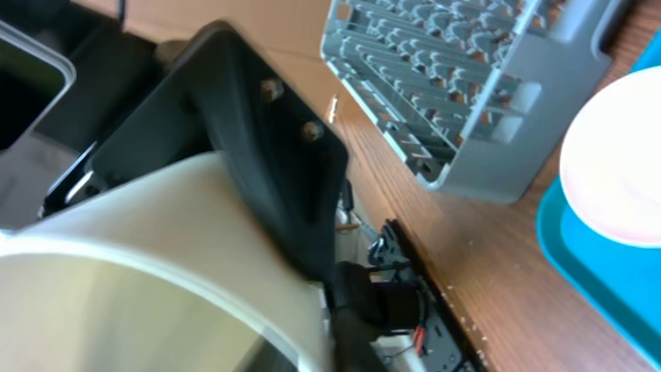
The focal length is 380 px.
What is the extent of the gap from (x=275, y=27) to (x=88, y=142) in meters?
0.746

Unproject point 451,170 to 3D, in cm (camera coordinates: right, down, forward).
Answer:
(11.5, -1.5, 36.6)

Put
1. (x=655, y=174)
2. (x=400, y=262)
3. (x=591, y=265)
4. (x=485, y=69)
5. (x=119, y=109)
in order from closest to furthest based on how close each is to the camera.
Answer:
(x=119, y=109)
(x=655, y=174)
(x=591, y=265)
(x=485, y=69)
(x=400, y=262)

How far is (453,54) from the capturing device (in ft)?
1.619

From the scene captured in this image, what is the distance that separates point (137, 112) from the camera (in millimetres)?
119

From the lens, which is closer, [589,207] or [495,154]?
[589,207]

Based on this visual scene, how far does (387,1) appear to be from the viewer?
2.226 feet

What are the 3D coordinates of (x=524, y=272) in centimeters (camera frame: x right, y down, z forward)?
(19.9, 8.9, 39.2)

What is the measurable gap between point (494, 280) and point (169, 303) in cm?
39.4

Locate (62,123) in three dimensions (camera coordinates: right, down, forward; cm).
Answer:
(-9.5, -2.2, 12.8)

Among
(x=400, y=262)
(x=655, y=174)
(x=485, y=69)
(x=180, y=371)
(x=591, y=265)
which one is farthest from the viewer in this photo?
(x=400, y=262)

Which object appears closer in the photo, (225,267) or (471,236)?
(225,267)

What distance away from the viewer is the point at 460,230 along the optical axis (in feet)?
1.582

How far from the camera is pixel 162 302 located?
0.381ft

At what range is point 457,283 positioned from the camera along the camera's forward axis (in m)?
0.479

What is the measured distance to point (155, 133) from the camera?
124mm

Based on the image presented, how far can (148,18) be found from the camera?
28.97 inches

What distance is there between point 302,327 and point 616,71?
38.2 centimetres

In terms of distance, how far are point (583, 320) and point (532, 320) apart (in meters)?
0.052

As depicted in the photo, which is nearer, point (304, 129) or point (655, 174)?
point (304, 129)

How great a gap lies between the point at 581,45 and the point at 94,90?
0.357 m

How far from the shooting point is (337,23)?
73.3cm

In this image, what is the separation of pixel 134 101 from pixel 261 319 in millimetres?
100
